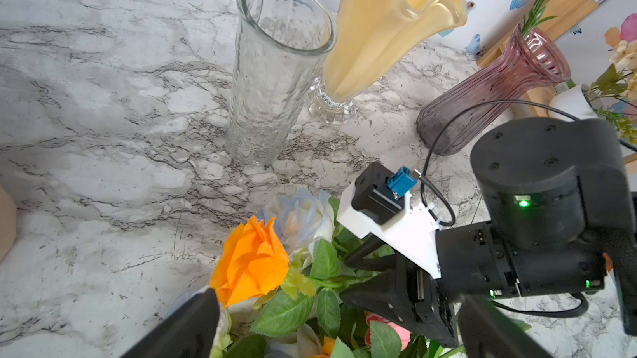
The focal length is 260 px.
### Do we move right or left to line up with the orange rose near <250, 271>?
left

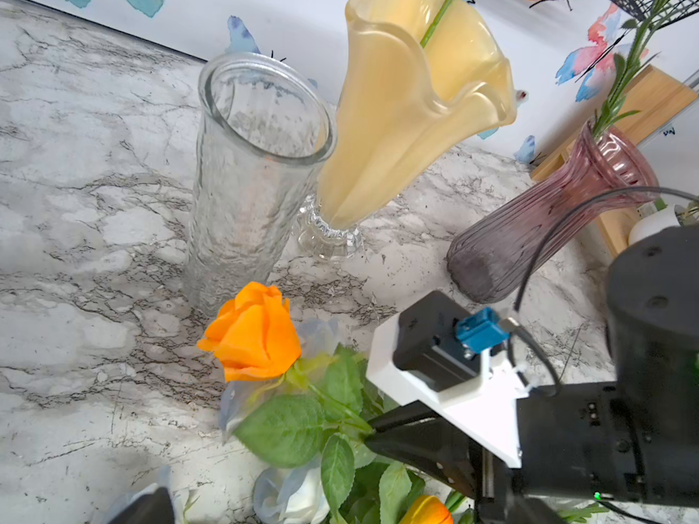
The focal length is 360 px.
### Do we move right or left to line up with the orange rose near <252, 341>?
left

